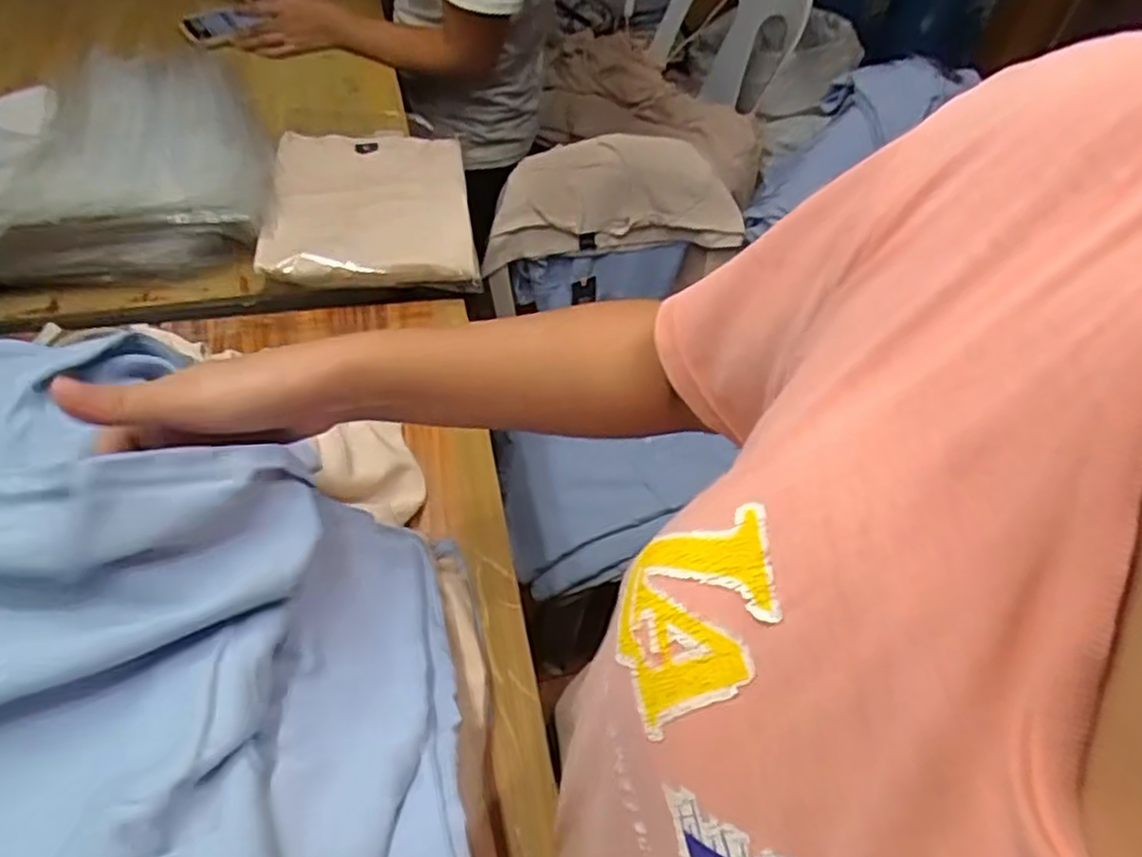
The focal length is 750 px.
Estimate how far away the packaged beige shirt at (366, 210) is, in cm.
78.7
